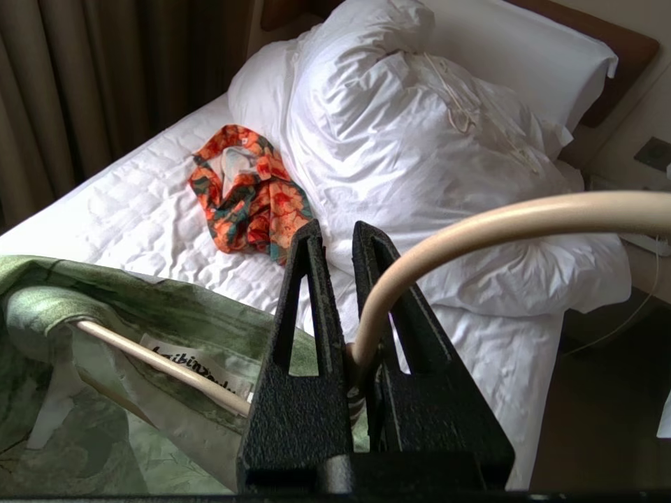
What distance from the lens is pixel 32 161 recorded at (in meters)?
1.564

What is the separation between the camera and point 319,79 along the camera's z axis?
1036mm

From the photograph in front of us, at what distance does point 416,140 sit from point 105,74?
4.481 feet

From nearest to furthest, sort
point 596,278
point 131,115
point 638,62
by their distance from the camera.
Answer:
point 596,278 → point 638,62 → point 131,115

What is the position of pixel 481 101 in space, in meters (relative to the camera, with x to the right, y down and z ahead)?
(0.368, -0.384, 1.171)

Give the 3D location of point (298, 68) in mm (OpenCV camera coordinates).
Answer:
(-99, -482, 1177)

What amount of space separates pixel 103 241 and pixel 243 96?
1.927 feet

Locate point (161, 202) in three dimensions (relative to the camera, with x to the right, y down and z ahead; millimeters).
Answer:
(-436, -124, 1096)

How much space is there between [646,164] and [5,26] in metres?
2.173

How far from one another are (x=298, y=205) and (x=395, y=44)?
1.445 ft

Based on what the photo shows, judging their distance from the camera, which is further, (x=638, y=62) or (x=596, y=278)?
(x=638, y=62)

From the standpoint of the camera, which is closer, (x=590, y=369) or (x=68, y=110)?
(x=68, y=110)

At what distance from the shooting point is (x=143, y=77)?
1872 millimetres

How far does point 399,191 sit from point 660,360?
3.892 feet

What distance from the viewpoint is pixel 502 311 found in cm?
107.3

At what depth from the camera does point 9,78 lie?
138.6 centimetres

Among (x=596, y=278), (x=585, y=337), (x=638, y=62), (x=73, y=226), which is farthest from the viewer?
(x=585, y=337)

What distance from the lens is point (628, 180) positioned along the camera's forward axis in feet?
5.498

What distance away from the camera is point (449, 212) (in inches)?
39.05

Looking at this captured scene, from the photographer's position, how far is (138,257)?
0.976 m

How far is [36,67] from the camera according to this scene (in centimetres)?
144.0

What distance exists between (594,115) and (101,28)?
1732mm

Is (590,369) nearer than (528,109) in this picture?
No
